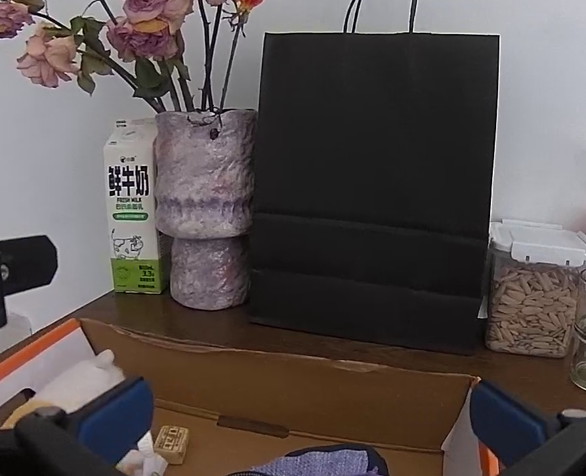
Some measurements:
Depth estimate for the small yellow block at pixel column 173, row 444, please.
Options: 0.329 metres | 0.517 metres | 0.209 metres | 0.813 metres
0.329 metres
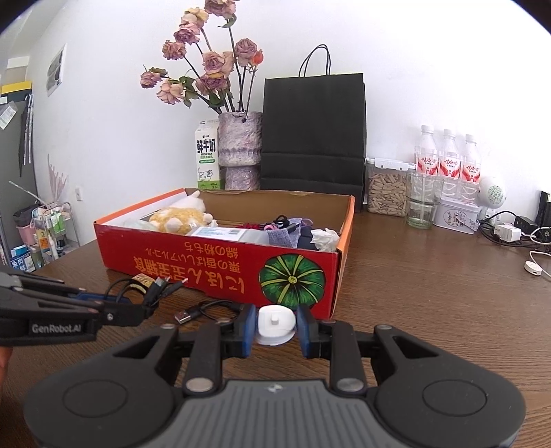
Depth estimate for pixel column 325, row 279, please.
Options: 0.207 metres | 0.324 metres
0.207 metres
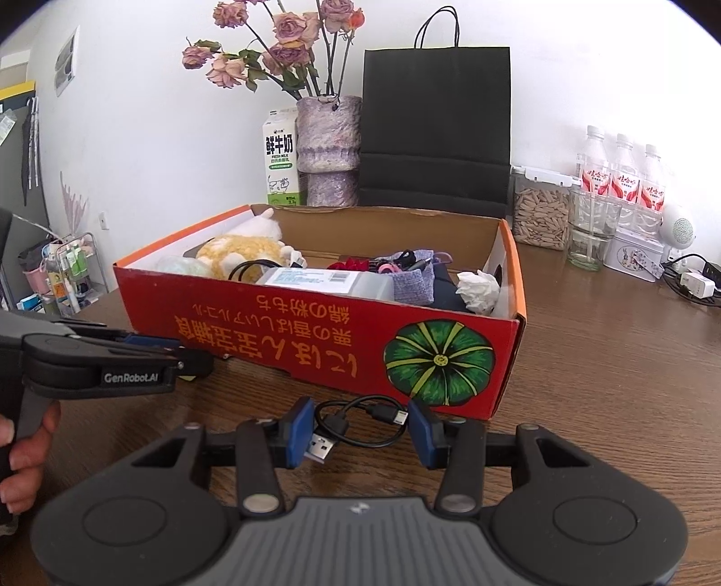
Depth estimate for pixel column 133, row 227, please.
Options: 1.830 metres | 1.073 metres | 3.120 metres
1.073 metres
